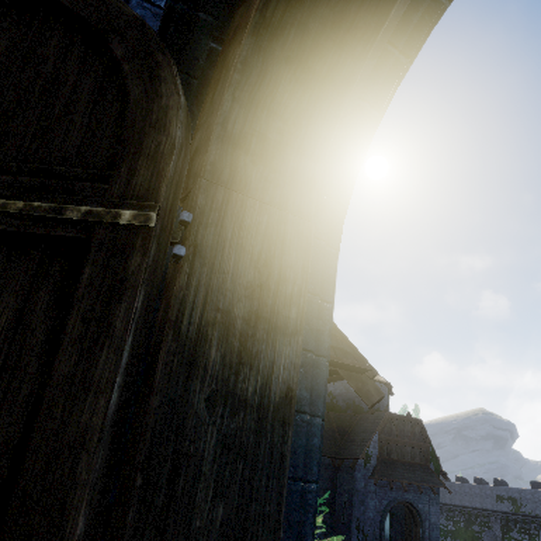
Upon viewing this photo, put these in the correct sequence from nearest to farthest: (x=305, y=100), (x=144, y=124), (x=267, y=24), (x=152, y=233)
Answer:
(x=152, y=233) < (x=144, y=124) < (x=267, y=24) < (x=305, y=100)

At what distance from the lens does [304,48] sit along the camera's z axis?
50.9 inches

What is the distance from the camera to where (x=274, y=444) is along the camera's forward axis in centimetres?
105

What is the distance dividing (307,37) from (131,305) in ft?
2.90

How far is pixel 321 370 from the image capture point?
1.36 m

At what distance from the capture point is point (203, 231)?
1161 millimetres

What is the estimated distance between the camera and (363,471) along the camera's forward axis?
26.7 metres

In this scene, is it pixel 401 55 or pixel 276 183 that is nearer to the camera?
pixel 276 183

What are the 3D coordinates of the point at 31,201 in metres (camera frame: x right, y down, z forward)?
(-0.53, -0.15, 1.04)

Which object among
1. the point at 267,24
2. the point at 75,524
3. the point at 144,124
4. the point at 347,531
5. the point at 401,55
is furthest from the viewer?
the point at 347,531

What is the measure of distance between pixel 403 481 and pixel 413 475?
1.22m

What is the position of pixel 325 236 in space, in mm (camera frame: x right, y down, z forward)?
(184, -109, 1503)

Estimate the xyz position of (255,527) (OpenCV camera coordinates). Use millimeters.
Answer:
(-35, 577, 969)

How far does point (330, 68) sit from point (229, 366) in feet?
2.92

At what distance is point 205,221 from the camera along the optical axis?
117 centimetres

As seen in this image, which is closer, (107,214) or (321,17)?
(107,214)

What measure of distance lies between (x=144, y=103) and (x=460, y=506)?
6195cm

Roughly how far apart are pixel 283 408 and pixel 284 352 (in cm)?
14

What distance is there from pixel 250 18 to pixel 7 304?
93cm

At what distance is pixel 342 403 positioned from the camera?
107ft

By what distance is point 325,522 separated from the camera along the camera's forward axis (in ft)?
90.0

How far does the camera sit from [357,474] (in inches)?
1066

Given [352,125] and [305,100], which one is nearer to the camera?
[305,100]
